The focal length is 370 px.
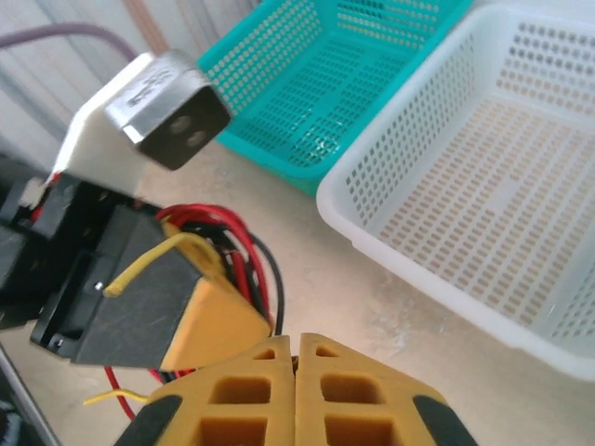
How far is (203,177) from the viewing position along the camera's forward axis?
0.527 metres

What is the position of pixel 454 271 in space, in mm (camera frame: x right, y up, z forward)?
(166, -53, 381)

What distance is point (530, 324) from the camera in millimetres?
342

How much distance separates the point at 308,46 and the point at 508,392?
548mm

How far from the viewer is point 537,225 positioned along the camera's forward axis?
1.264 feet

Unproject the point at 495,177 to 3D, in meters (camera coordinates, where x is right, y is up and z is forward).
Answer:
(0.233, 0.050, 0.422)

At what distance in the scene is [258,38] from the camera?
53.3 cm

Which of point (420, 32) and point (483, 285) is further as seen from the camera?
point (420, 32)

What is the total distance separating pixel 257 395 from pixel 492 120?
495 mm

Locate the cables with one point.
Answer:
(240, 243)

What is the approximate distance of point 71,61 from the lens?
56.3 cm

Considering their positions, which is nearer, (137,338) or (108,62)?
(137,338)

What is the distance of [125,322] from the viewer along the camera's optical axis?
132 mm

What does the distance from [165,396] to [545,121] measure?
0.529m

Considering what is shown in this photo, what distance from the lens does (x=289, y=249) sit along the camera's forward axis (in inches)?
17.40

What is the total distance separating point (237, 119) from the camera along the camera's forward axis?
0.554m

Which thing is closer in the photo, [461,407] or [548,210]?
[461,407]

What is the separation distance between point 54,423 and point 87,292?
0.371 m
